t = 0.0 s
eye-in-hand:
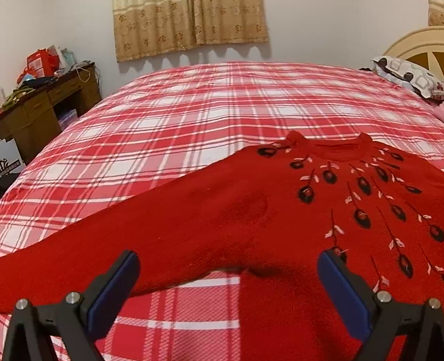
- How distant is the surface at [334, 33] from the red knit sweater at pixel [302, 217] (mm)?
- Approximately 2199 millimetres.
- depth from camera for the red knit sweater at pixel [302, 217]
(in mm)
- 204 millimetres or so.
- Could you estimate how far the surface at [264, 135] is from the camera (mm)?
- The camera is 351 millimetres from the surface at [264, 135].
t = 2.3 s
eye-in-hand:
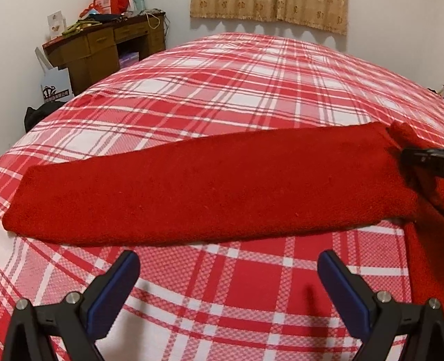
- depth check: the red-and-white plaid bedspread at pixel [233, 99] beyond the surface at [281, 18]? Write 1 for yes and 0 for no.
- 0
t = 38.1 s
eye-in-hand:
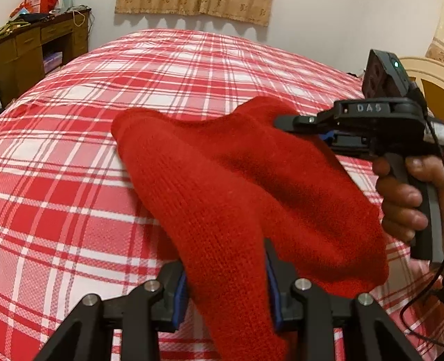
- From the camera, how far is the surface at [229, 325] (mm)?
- The depth is 79 millimetres.
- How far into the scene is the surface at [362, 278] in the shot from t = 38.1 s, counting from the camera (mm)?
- 137 millimetres from the camera.
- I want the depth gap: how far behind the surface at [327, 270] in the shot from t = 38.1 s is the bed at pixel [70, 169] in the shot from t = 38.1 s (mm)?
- 56 millimetres behind.
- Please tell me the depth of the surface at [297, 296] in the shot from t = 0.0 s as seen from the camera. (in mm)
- About 139 millimetres.
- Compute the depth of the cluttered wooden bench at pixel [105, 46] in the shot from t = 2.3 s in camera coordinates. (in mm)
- Depth: 1141 millimetres.
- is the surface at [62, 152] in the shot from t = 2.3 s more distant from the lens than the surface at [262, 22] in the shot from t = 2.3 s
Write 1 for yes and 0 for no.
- 0
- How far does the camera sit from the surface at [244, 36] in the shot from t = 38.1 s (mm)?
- 1690 millimetres, roughly.
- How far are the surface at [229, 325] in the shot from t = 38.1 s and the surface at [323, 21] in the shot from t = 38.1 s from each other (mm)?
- Just about 2401 millimetres.
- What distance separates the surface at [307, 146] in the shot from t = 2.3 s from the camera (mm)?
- Approximately 210 millimetres.
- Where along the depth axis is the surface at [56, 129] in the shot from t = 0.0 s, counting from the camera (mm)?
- It's roughly 1266 millimetres from the lens.
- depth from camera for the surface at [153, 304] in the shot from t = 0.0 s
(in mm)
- That's 153 millimetres.
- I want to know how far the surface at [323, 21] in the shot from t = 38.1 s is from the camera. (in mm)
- Close to 1503 millimetres.
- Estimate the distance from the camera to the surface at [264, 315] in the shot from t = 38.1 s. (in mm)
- 75 millimetres from the camera.
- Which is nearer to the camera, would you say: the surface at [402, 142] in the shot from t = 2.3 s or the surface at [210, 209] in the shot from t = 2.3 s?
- The surface at [210, 209] in the shot from t = 2.3 s is in front.
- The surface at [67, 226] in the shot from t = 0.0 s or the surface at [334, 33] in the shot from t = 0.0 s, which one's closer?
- Should be the surface at [67, 226] in the shot from t = 0.0 s.
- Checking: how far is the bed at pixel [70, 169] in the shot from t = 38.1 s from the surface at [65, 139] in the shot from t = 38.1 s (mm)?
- ~62 millimetres
